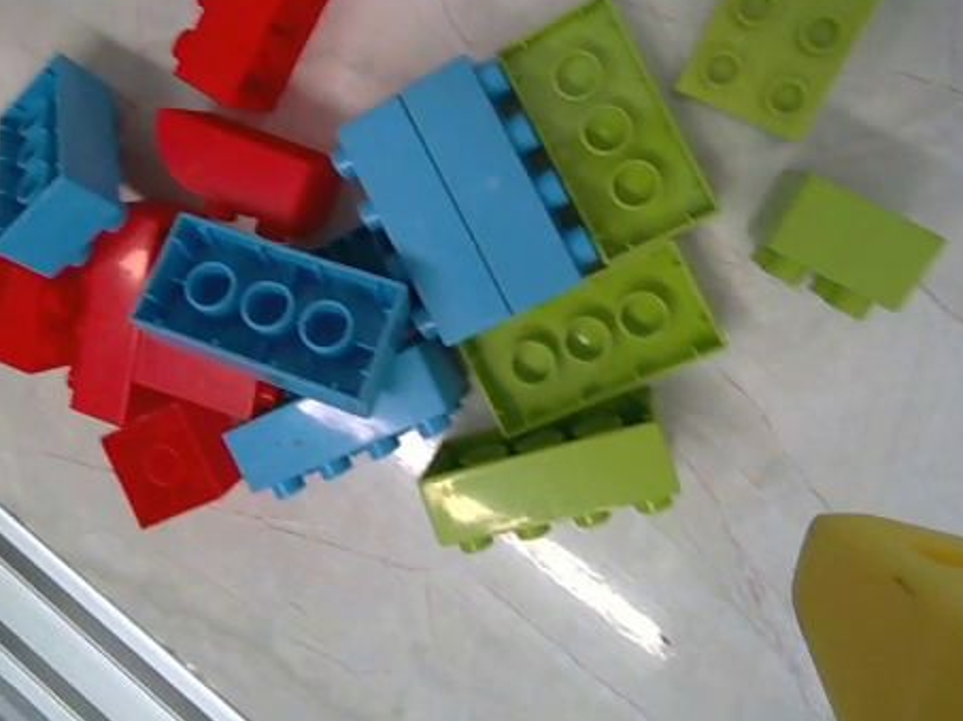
Q: Taking the blue brick @ <311, 324> as the fixed target, in which direction, right or left, must the lime brick @ <636, 186> travel within the frame?
(A) right (B) left
A: B
Q: If the gripper were moved 80 millimetres forward, would its fingertips stop short of the blue brick @ <311, 324>?
(A) No (B) Yes
A: B
Q: Does the light blue lego @ <56, 186> need to be pushed right or left to be horizontally centred in the photo?
(A) left (B) right
A: B
Q: Ignoring left and right, is the blue brick @ <311, 324> up or down from the light blue lego @ <56, 186> in the picture?
(A) up (B) down
A: B
Q: Is a 300 millimetres forward movement of the gripper going to undershoot the light blue lego @ <56, 186> with the fingertips?
(A) No (B) Yes
A: A
